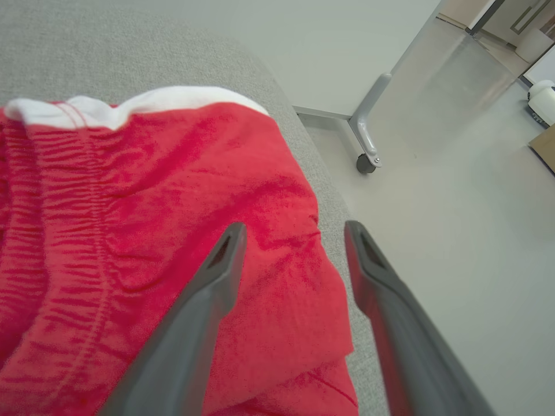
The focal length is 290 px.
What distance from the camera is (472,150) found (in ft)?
5.253

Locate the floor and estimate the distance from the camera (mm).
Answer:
[492,260], 1135 mm

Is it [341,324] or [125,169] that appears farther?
[341,324]

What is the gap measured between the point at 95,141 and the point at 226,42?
27.7cm

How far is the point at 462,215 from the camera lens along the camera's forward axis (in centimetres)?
121.4

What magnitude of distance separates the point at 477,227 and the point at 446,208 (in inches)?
7.77

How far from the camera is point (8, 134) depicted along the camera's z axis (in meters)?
0.099

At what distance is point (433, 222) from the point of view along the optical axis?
106.7 centimetres

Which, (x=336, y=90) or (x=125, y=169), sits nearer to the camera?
(x=125, y=169)

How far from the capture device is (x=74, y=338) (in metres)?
0.079

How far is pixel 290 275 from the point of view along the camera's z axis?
13.9 cm

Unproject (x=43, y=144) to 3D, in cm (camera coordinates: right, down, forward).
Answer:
(-8.1, -2.2, 9.8)

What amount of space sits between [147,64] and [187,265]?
19.9 centimetres

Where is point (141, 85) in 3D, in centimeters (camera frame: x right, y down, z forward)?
(-10.2, -9.2, 21.4)

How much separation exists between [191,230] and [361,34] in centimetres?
82.4

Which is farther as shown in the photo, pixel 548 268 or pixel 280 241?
pixel 548 268

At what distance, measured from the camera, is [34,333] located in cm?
7.3

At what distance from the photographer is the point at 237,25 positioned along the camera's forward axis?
0.638 meters
